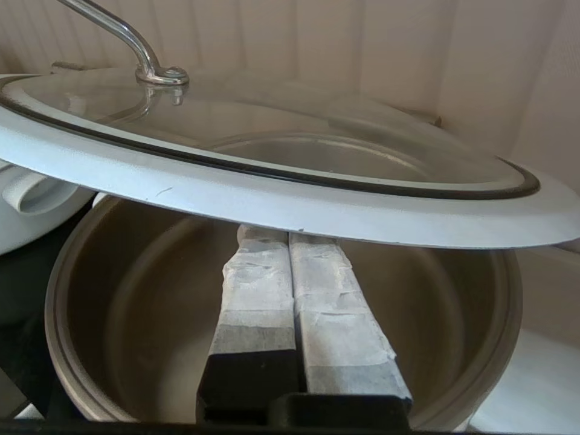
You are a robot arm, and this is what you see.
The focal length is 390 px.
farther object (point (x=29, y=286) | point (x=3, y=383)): point (x=29, y=286)
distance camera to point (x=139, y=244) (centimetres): 38
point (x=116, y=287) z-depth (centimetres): 35
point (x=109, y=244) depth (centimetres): 34
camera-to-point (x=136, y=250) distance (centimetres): 37
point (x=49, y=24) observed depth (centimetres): 65
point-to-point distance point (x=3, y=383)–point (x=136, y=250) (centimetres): 17
